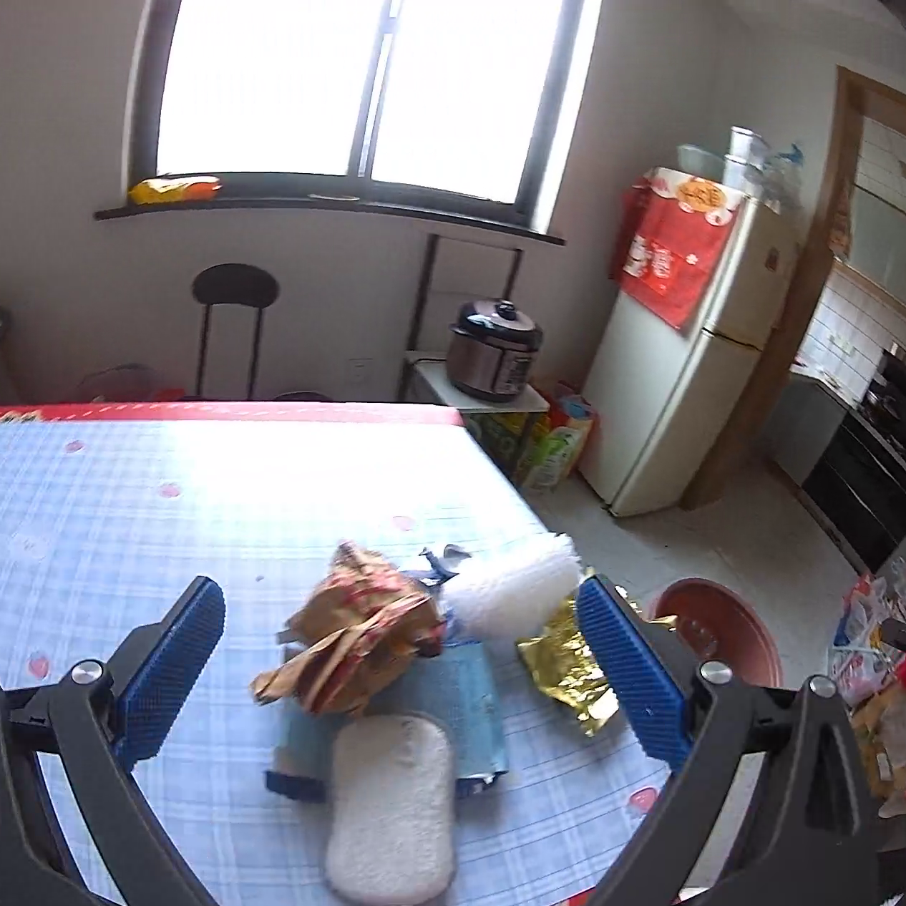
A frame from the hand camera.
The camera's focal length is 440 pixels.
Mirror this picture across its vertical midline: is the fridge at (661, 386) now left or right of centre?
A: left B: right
A
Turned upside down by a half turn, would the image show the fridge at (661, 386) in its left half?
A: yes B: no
A
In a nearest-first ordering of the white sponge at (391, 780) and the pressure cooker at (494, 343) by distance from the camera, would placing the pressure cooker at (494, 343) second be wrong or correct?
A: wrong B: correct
B
